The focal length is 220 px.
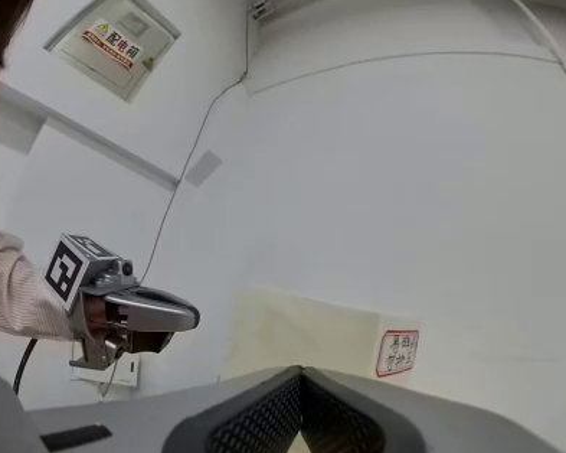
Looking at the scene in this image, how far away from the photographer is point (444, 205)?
50.7 cm

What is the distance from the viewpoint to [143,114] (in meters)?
0.817

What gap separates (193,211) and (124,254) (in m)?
0.361

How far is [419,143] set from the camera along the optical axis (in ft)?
1.955

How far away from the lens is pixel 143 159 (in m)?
0.830

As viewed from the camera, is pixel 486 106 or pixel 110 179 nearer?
pixel 486 106

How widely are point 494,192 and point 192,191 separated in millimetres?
1184

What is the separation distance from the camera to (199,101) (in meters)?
1.019

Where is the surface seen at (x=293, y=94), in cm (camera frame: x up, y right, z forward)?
(61.7, 3.8, 95.1)

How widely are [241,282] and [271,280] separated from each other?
0.125 metres

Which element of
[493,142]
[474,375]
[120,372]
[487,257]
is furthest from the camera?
[120,372]

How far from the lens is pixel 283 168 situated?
82.0 centimetres

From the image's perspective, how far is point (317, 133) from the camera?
0.799 metres

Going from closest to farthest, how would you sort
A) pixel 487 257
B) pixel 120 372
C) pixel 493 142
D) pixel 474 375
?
1. pixel 474 375
2. pixel 487 257
3. pixel 493 142
4. pixel 120 372

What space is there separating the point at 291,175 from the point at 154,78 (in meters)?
0.785

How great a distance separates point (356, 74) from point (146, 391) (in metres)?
1.684

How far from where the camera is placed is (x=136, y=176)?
843mm

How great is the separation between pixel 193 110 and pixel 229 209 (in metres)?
0.562

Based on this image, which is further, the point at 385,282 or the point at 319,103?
the point at 319,103

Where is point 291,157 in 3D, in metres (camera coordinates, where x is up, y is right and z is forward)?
(0.261, 0.031, 0.817)

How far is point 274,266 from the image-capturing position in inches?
27.49

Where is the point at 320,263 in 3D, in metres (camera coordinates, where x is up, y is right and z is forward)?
(-0.108, 0.110, 0.627)
